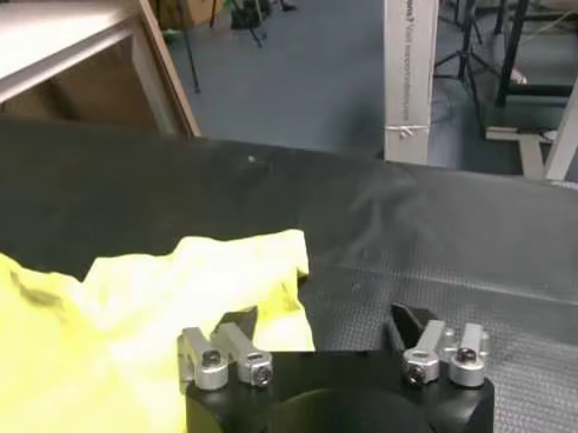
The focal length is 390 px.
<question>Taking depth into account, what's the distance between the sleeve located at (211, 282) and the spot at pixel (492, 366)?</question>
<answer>7.0 in</answer>
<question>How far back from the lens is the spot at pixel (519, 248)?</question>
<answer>10.1 in</answer>
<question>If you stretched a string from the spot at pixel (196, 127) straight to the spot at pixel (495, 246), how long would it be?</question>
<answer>40.6 in</answer>
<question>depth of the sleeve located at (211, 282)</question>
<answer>10.5 in</answer>
